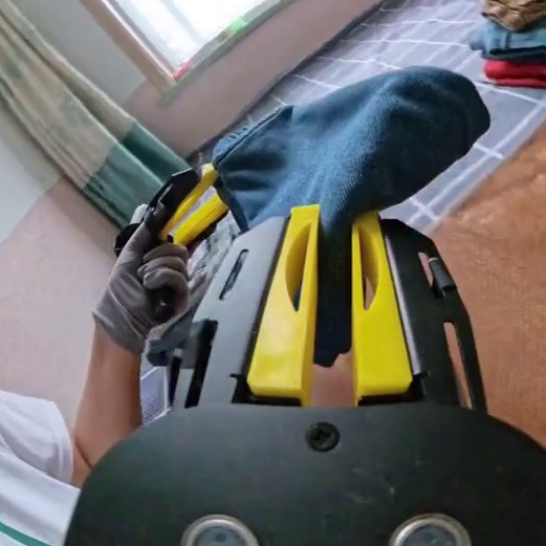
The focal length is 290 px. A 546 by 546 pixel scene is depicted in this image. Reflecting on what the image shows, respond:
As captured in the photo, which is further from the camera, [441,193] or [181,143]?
[181,143]

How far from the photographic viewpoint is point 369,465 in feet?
0.15

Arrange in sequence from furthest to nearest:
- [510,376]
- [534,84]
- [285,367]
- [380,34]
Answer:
[380,34], [534,84], [510,376], [285,367]

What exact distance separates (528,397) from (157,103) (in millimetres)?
1989

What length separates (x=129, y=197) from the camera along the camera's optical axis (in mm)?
1603

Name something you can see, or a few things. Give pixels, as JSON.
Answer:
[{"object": "blue jeans", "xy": [364, 132]}]

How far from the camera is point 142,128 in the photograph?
4.805 ft

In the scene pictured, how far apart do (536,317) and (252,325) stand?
41.0 cm

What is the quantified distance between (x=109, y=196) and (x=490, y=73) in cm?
187.8

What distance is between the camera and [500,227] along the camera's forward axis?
37.5cm

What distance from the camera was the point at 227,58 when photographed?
4.721ft

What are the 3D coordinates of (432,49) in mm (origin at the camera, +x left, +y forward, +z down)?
(-552, 748, -806)

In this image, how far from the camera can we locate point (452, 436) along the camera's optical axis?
4.5cm

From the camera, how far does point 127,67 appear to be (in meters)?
1.36

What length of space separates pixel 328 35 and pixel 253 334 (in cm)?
202.3

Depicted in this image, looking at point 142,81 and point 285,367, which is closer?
point 285,367

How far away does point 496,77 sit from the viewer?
1.552 ft

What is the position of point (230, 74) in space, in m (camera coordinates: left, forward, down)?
(0.316, 1.506, -1.146)
